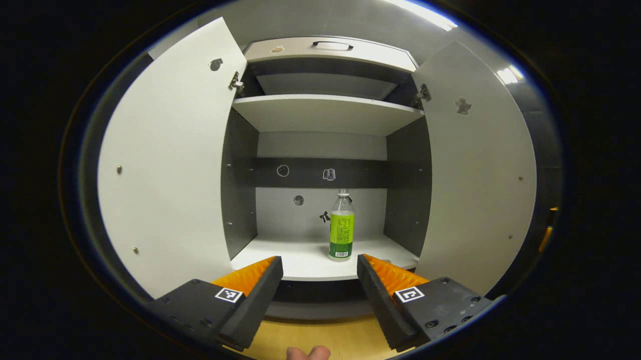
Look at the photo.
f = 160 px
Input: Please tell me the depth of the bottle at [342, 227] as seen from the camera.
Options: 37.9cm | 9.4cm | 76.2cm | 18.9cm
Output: 37.9cm
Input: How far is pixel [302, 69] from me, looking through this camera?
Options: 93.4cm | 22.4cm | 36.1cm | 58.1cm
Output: 36.1cm
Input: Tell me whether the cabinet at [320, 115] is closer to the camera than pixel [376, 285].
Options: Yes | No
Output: No
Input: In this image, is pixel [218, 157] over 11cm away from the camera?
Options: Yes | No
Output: Yes
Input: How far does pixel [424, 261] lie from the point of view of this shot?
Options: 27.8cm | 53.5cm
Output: 27.8cm
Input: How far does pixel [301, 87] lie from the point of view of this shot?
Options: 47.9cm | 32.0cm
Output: 47.9cm
